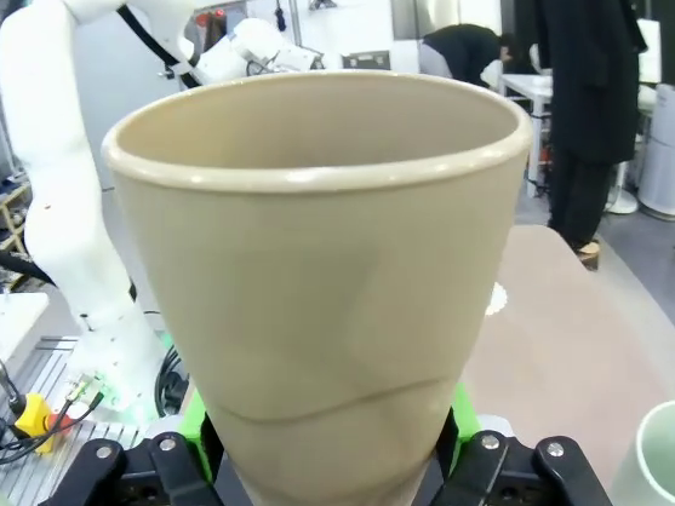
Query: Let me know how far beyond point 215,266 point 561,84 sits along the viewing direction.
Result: About 66.3 in.
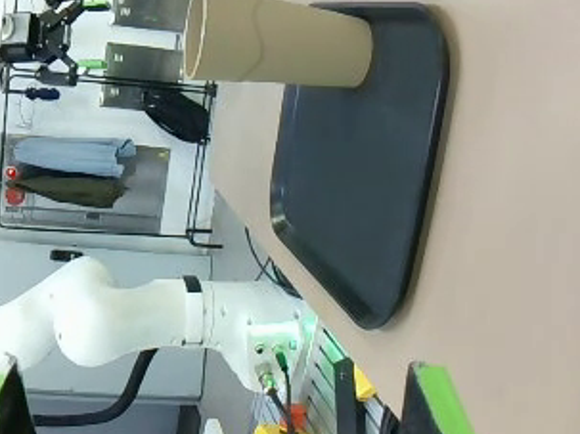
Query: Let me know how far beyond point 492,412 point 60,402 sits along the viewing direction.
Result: About 161.4 in.
